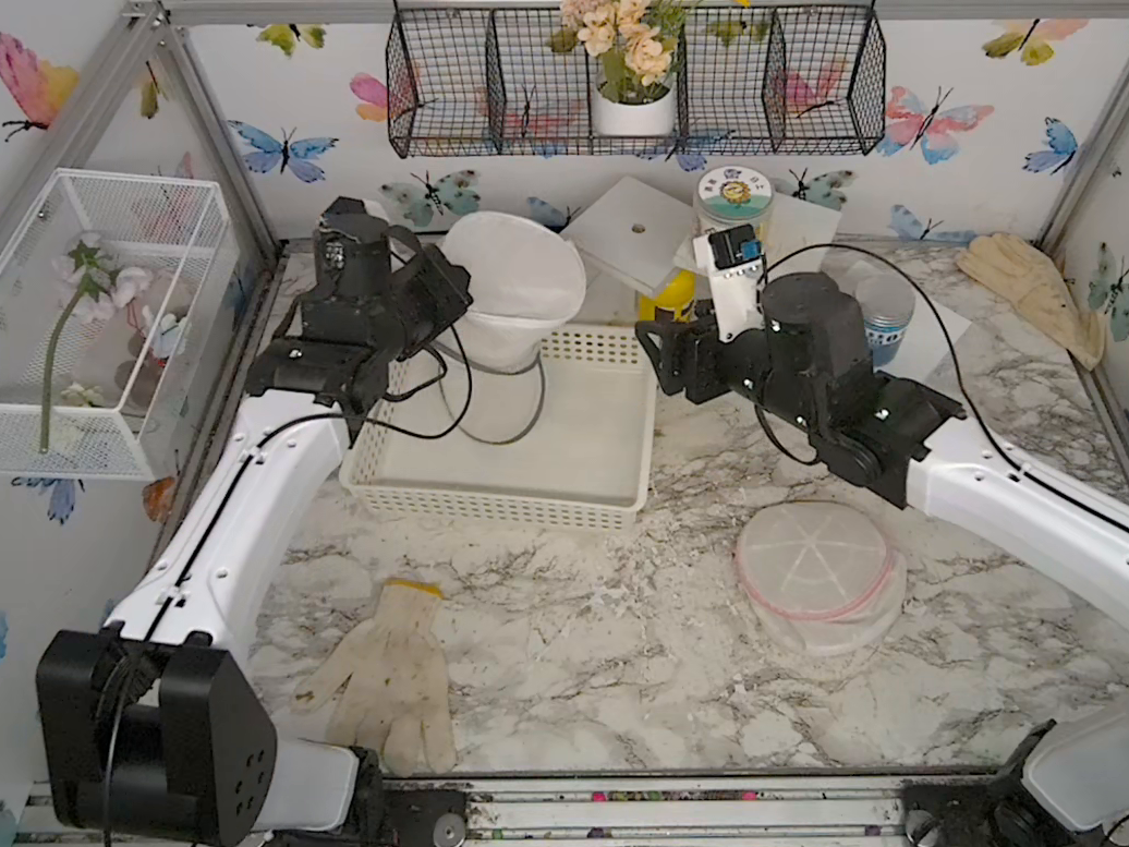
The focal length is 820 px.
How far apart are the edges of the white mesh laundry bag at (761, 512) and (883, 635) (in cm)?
17.8
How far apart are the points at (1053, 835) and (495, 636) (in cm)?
53.1
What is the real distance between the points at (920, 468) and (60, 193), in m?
0.777
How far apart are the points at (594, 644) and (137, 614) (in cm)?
52.6
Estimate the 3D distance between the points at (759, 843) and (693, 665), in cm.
16.5
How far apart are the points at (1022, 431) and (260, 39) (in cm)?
106.8
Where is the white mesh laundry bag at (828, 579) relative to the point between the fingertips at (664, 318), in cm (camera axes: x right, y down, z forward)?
17.3, 26.8, 6.6
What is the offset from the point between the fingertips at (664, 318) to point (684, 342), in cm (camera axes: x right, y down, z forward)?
1.3, 2.1, -8.9
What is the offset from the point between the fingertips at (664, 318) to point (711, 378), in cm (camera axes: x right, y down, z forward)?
3.5, 5.2, -8.2
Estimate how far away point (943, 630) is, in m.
0.877
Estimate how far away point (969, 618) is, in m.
0.886
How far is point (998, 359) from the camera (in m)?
1.101
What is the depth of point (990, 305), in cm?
116.7
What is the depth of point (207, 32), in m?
1.002
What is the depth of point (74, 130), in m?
0.795
